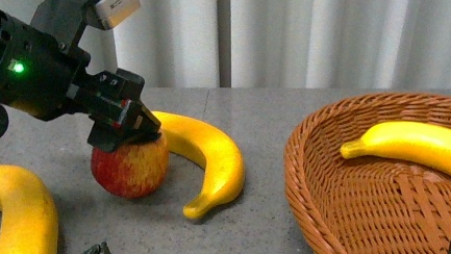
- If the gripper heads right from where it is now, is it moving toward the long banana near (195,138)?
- no
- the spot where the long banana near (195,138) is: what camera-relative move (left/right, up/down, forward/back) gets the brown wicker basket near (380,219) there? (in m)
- 0.160 m to the left, 0.070 m up, 0.081 m forward
